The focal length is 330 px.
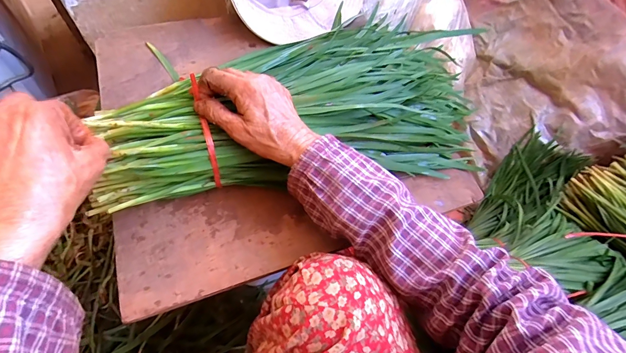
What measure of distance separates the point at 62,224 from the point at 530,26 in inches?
44.36

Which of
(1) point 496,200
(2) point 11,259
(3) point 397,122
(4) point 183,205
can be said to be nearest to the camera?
(2) point 11,259

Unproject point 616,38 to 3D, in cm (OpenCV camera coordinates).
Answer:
(79.4, -36.0, 85.7)

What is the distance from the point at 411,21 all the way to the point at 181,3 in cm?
46.7

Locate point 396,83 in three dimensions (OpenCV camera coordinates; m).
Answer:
(0.109, -0.120, 0.425)

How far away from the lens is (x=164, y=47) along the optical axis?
0.496 m

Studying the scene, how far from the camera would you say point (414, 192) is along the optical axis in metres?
0.427

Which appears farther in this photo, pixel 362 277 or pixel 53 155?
pixel 362 277

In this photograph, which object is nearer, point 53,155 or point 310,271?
point 53,155

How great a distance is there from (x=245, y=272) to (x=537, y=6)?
110.4 cm

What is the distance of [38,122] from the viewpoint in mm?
222

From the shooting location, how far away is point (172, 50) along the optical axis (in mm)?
496

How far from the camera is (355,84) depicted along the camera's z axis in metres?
0.412

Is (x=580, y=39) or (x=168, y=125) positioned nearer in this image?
(x=168, y=125)

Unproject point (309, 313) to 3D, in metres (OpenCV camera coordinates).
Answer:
(-0.003, 0.107, 0.256)

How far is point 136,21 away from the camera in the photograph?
0.605 metres

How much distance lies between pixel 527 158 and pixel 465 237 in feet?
2.168

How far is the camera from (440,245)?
0.938 feet

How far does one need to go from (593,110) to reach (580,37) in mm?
227

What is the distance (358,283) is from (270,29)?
1.420 ft

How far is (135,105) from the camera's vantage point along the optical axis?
343 millimetres

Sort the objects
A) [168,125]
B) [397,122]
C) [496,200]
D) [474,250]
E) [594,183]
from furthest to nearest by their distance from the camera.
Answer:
[496,200] → [594,183] → [397,122] → [168,125] → [474,250]

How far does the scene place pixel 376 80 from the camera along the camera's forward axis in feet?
1.392
